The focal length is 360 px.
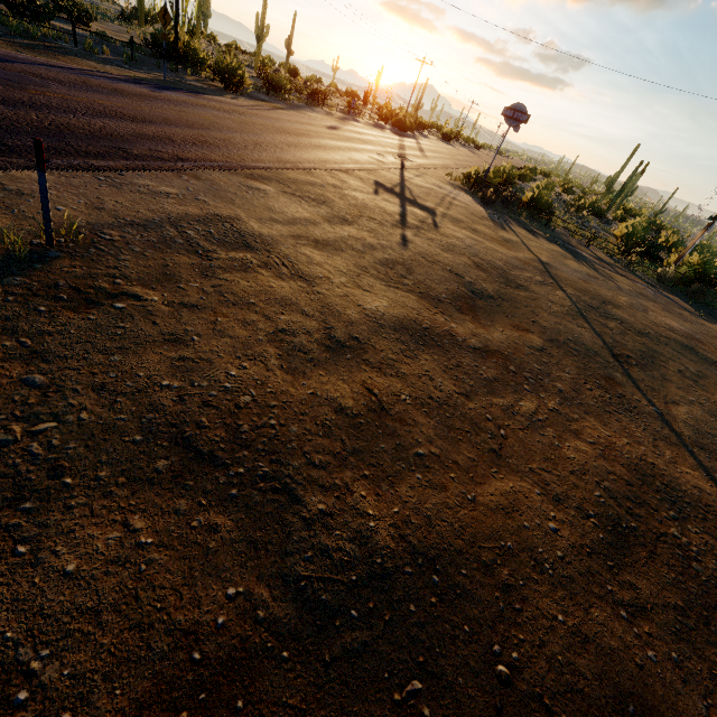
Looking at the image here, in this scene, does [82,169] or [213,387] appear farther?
[82,169]

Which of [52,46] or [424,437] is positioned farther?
[52,46]

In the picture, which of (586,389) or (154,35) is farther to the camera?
(154,35)

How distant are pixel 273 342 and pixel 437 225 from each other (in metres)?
9.25

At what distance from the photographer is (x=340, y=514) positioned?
9.50ft

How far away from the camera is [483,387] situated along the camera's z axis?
5.35 meters

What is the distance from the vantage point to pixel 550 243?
669 inches

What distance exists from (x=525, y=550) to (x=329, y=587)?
6.53ft

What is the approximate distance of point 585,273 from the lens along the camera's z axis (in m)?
13.9

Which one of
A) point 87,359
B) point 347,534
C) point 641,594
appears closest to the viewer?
point 347,534

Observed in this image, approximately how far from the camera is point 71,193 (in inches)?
206

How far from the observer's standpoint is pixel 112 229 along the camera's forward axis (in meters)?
4.85

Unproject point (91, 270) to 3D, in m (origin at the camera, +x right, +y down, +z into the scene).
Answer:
(-3.00, -0.99, 4.02)

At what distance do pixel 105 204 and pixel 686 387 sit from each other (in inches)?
476

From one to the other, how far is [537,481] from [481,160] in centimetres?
5948

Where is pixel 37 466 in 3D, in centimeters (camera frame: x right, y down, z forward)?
(-213, 72, 238)

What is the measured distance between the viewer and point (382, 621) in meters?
2.48

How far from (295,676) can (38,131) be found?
9027mm

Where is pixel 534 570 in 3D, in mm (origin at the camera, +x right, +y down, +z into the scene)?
(1600, 1925, 3250)

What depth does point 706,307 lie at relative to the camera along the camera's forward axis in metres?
18.5

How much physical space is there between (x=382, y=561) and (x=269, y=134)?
15.2 metres

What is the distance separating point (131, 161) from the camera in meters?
6.73

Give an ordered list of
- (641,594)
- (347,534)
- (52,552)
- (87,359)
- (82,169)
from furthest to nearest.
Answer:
(82,169)
(641,594)
(87,359)
(347,534)
(52,552)
